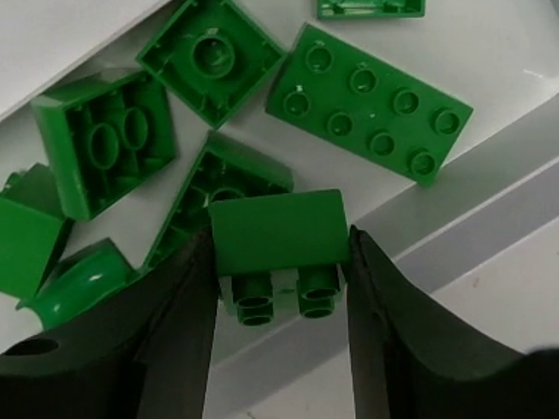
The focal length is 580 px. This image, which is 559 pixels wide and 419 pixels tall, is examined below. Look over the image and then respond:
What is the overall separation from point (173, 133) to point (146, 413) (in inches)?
5.16

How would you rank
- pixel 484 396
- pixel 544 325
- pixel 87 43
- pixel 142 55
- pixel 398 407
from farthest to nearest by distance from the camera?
pixel 544 325 → pixel 87 43 → pixel 142 55 → pixel 398 407 → pixel 484 396

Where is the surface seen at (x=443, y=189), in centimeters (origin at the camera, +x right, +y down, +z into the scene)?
(5.7, -0.7, 19.8)

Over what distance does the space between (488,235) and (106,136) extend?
0.120 meters

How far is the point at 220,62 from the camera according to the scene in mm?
173

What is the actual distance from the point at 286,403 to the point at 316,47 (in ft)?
0.516

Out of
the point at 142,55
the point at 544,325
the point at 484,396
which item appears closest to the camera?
the point at 484,396

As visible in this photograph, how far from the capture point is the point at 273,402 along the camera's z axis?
0.257 m

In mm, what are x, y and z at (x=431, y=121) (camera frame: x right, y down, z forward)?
(51, -30, 191)

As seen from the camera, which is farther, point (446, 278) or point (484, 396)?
point (446, 278)

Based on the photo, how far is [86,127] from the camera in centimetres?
15.7

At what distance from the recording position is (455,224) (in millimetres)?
180

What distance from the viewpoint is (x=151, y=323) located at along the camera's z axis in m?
0.088

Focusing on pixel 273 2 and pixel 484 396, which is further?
pixel 273 2

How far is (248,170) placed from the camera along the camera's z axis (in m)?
0.182

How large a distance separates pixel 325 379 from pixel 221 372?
71mm

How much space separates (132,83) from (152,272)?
84 millimetres

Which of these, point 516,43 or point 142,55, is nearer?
point 142,55

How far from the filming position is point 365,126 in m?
0.191

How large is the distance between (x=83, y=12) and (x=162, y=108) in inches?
1.53

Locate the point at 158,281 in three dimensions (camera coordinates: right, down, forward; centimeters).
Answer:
(-2.2, 1.3, 10.8)

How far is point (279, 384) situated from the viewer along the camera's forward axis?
7.74 inches

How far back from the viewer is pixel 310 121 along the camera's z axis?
7.45 inches
